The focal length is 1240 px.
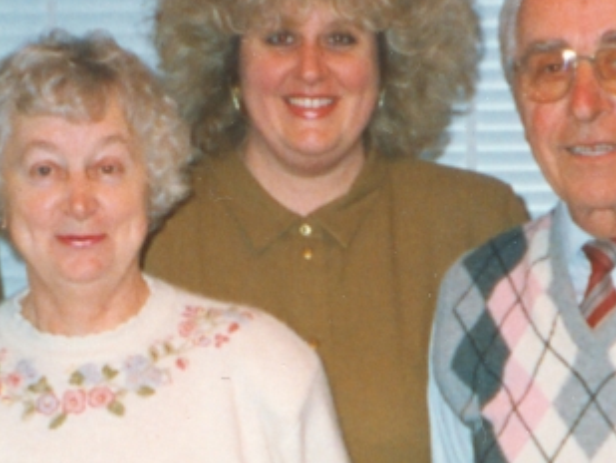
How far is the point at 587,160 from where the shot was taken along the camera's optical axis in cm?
179

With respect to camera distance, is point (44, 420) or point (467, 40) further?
point (467, 40)

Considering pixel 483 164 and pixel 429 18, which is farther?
pixel 483 164

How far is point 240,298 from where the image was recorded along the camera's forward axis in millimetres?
2195

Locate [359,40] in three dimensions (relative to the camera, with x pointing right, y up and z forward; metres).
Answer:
(0.09, 0.33, 2.18)

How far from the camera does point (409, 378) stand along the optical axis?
7.02ft

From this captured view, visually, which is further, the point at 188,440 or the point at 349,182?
the point at 349,182

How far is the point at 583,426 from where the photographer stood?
1.73 m

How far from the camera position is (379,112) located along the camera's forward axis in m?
2.31

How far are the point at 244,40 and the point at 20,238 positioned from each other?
601 millimetres

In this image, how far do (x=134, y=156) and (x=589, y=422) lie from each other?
2.43 feet

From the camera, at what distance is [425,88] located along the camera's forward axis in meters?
2.29

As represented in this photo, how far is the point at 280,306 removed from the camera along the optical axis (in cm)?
218

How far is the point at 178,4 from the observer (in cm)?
225

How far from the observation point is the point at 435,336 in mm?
1996

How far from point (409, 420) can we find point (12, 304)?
691mm

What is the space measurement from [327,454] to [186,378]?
0.23 metres

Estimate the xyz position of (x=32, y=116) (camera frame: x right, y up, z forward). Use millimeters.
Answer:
(-401, 167, 1779)

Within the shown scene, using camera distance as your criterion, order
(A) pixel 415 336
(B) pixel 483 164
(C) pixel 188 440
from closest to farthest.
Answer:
(C) pixel 188 440
(A) pixel 415 336
(B) pixel 483 164

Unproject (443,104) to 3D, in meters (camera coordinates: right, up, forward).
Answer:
(0.25, 0.23, 2.32)

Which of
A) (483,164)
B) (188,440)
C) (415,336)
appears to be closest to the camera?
(188,440)

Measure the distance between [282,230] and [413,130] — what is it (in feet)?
1.06

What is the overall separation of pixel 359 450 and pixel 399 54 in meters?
0.70
